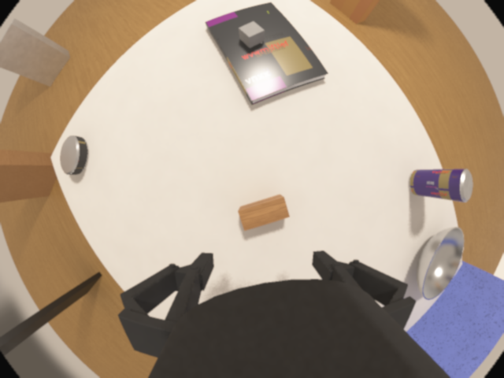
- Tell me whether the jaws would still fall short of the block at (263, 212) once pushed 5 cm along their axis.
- yes
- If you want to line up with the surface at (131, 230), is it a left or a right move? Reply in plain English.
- Easy: left.
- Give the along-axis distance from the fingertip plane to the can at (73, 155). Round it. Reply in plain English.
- About 12 cm, forward only.
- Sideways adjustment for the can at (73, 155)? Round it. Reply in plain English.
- My estimate is 37 cm to the left.
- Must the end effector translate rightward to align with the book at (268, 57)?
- yes
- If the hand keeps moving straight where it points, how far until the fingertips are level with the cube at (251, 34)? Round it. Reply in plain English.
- 9 cm.
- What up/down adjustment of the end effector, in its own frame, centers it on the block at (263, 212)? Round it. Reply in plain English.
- You need 2 cm up.
